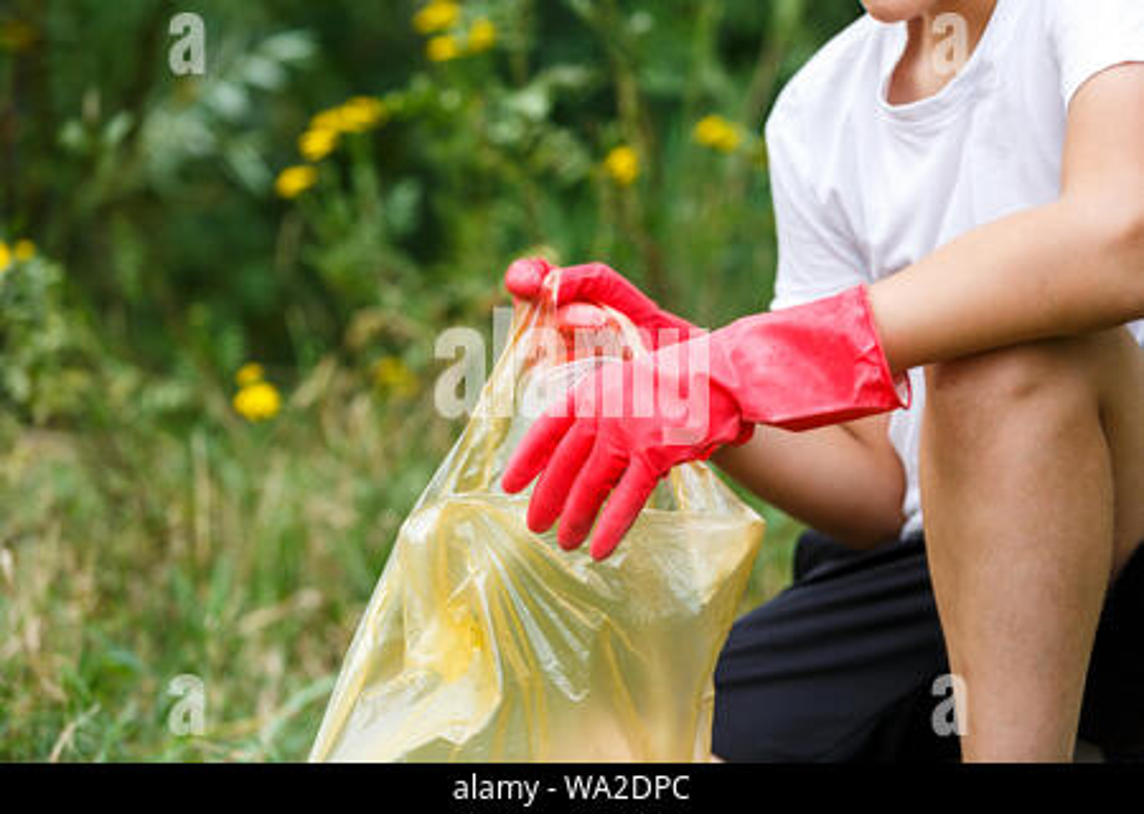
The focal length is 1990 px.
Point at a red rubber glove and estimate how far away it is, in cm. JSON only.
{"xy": [695, 410], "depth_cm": 131.0}
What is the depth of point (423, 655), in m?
1.339
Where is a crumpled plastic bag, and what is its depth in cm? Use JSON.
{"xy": [540, 604], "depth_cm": 135.4}
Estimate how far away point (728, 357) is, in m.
1.326
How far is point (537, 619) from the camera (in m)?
1.351
